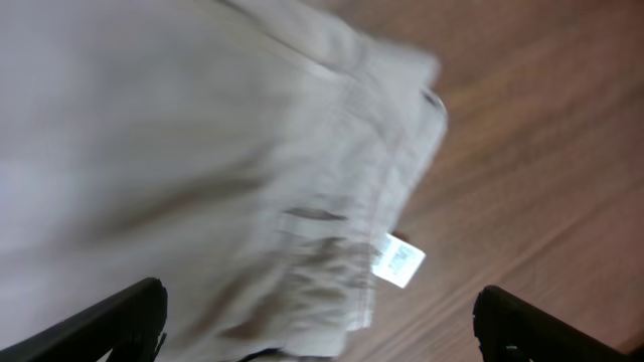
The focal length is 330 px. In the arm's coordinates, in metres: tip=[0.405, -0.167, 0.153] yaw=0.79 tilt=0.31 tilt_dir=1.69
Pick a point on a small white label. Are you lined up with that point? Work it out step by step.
Small white label: at (396, 264)
Where the gripper would land: (281, 184)
Error right in the image ≈ 0.097 m
Error up in the image ≈ -0.075 m
Image right, in the arm's axes = (cos(yaw), sin(yaw)) = (cos(0.79), sin(0.79)) = (0.704, 0.710)
Image up, in the arm's axes = (-sin(yaw), cos(yaw)) = (-0.710, 0.704)
Move = error right × image right + error up × image up = 0.097 × (0.704, 0.710) + (-0.075) × (-0.710, 0.704) = (0.122, 0.016) m
Goal = tip + move = (0.405, -0.167) + (0.122, 0.016) = (0.527, -0.151) m
Length of the move = √(0.122² + 0.016²) = 0.123 m
Lined up (within 0.02 m)? 0.123 ≥ 0.02, so no
